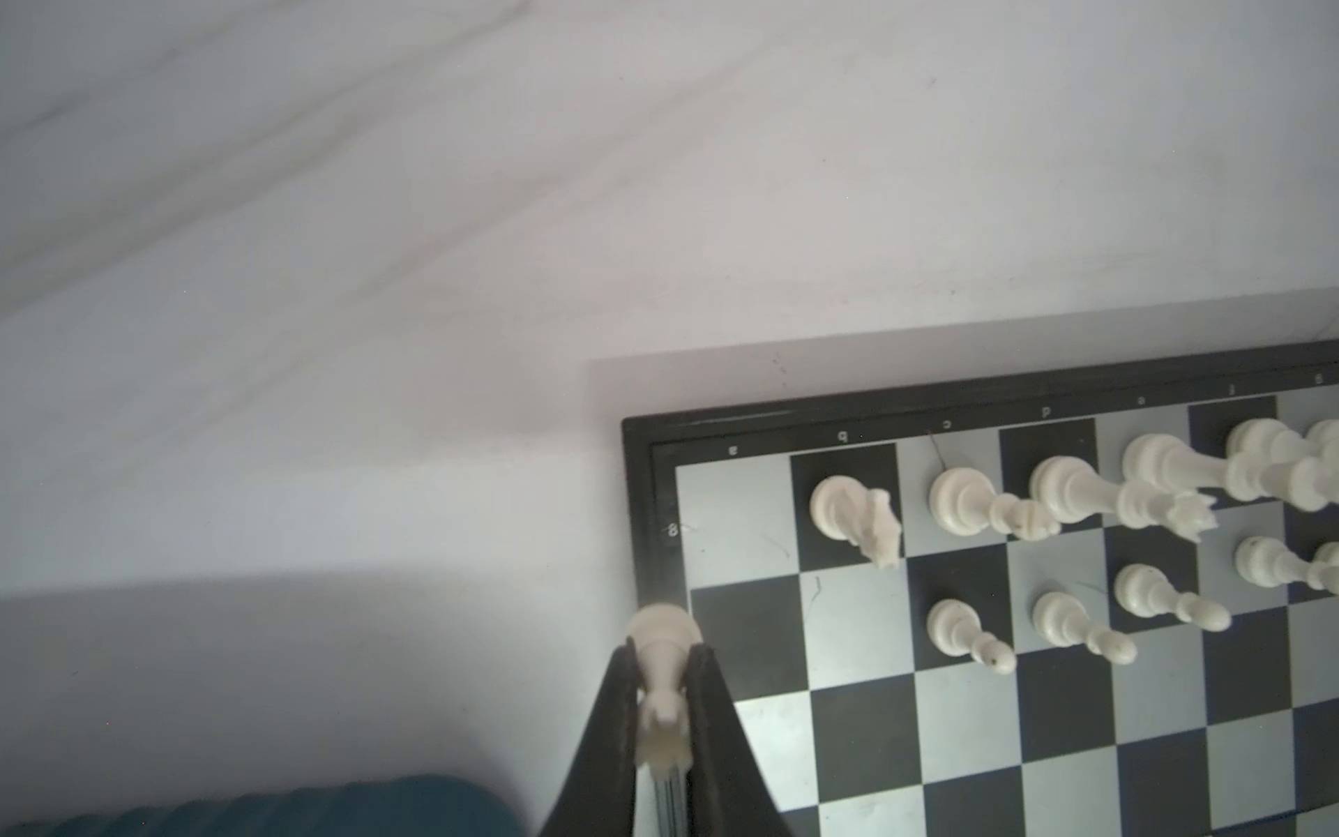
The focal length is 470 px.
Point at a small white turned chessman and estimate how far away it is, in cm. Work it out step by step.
Position in the image: (853, 515)
Edges: (815, 489), (899, 538)
Size in the image = √((899 - 815)² + (538 - 489)²) = 97 px
Physical size ≈ 2.8 cm
Depth = focal length × physical size / size in the image = 470 × 2.8 / 97 = 13.6 cm
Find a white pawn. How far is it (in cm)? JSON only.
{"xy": [955, 632], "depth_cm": 14.4}
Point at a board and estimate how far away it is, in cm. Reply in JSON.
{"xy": [899, 742], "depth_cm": 15.3}
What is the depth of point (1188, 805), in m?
0.165
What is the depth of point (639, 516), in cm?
14.2
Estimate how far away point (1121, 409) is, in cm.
15.8
